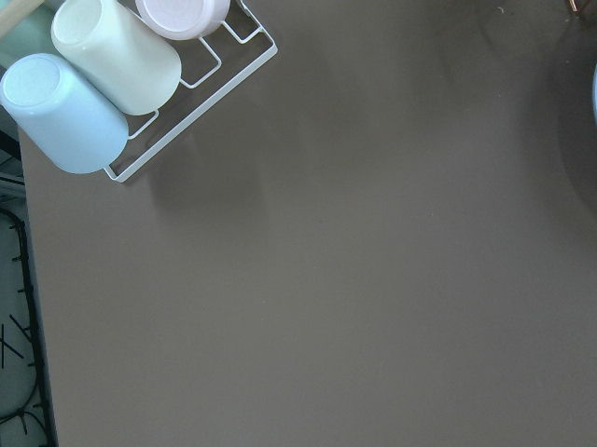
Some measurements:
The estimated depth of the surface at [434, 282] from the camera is 41.3 cm.
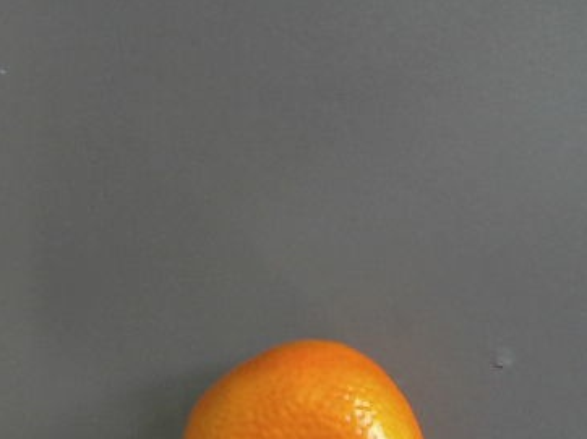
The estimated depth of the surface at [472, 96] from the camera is 25.9 cm.
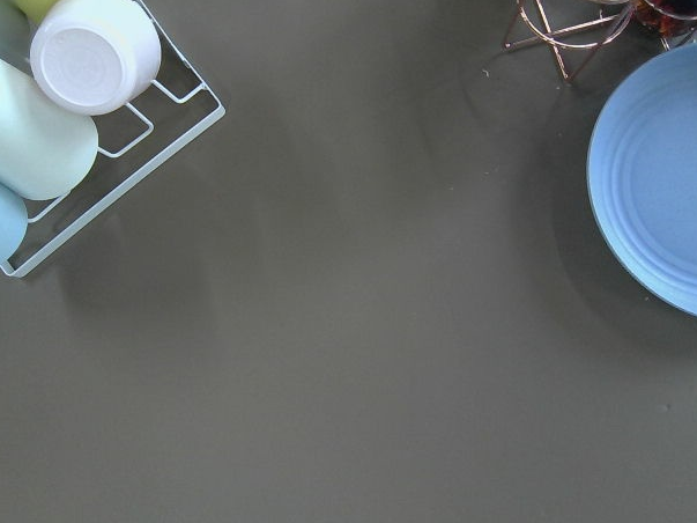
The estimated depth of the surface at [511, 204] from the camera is 44.4 cm.
